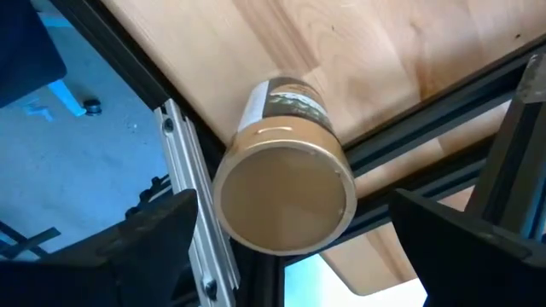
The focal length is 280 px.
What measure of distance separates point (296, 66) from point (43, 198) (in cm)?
151.6

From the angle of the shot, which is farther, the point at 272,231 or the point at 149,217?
the point at 272,231

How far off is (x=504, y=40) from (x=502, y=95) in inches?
1.44

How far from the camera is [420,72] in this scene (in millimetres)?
195

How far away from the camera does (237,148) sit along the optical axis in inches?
4.60

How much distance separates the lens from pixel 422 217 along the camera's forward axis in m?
0.092

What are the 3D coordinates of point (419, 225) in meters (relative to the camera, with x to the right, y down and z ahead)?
(0.050, 0.024, 0.094)

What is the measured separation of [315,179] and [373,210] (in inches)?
5.81

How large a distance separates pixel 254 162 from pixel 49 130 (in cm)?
127.9

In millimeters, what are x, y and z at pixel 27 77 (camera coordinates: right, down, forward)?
(-499, -157, 566)

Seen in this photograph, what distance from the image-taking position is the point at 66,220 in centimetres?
131.8

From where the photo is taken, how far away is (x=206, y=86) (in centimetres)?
20.8

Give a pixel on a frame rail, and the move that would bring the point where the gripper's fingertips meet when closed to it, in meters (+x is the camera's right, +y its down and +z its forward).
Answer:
(188, 170), offset (-0.065, -0.007, 0.076)

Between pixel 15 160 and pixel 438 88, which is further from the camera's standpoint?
pixel 15 160

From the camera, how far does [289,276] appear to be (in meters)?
0.301

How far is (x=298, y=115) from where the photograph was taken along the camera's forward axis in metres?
0.128

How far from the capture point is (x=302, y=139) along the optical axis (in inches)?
4.32

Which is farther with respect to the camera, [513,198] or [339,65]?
[339,65]
